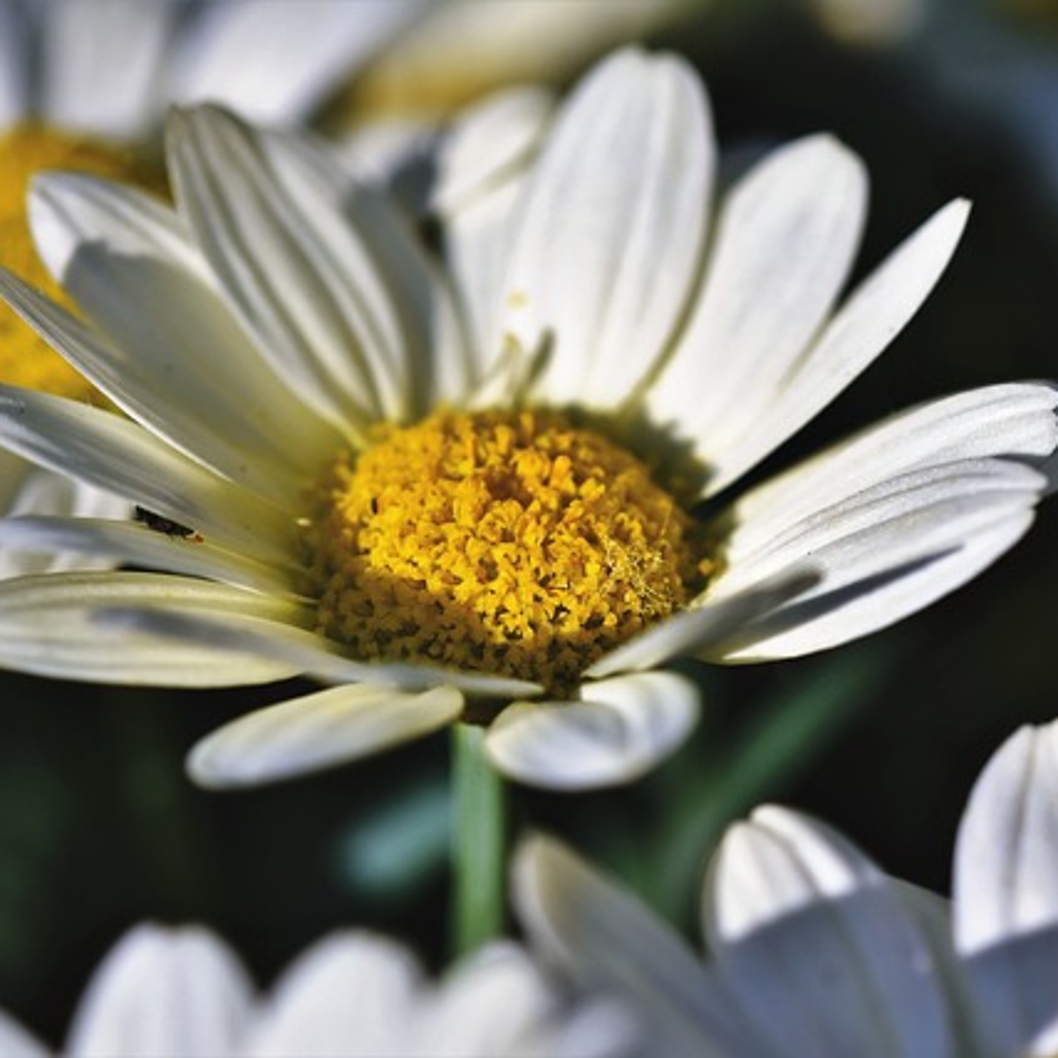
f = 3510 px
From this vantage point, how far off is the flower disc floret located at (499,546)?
Approximately 0.124 meters.

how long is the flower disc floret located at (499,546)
Approximately 0.014 meters.

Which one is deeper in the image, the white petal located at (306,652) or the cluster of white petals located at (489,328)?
The cluster of white petals.

